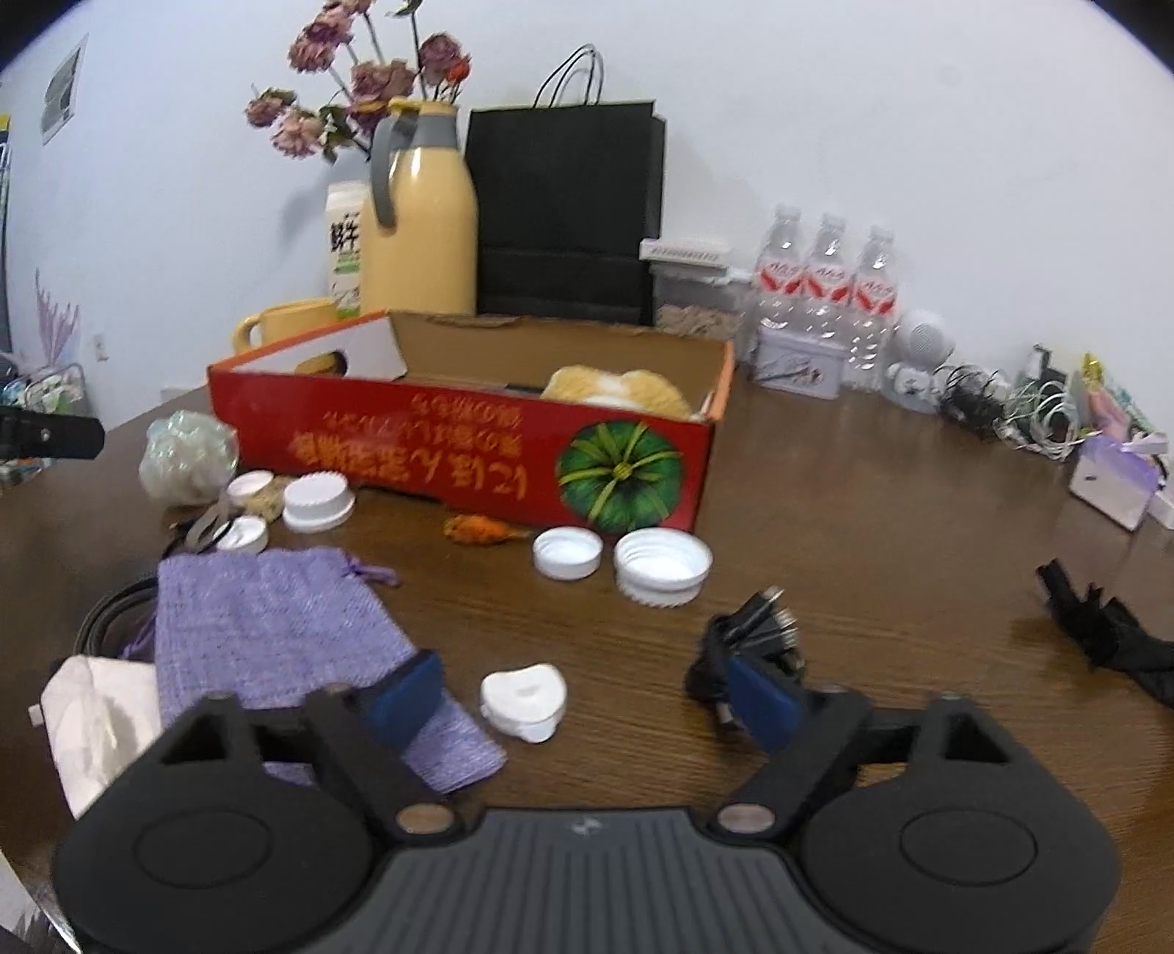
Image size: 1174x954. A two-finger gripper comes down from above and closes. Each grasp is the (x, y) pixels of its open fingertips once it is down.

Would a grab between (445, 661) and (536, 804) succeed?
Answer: No

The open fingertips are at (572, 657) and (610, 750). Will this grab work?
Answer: No

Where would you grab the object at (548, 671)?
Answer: [[450, 711], [597, 711]]

